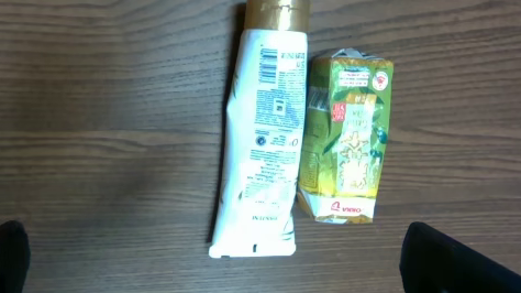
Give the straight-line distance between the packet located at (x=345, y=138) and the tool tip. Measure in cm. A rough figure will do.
approx 19 centimetres
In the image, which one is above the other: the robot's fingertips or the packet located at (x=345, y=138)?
In the image, the packet located at (x=345, y=138) is above the robot's fingertips.
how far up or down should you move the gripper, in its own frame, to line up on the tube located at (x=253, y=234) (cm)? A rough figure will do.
It's 14 centimetres down in the gripper's frame.
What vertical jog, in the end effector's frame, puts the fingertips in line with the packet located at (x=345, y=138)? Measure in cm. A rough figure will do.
It's 6 centimetres down.
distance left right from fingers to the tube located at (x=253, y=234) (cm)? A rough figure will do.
Best guess: 4 centimetres right.
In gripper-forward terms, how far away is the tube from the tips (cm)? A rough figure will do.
Approx. 15 centimetres.
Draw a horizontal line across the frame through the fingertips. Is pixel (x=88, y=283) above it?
No.
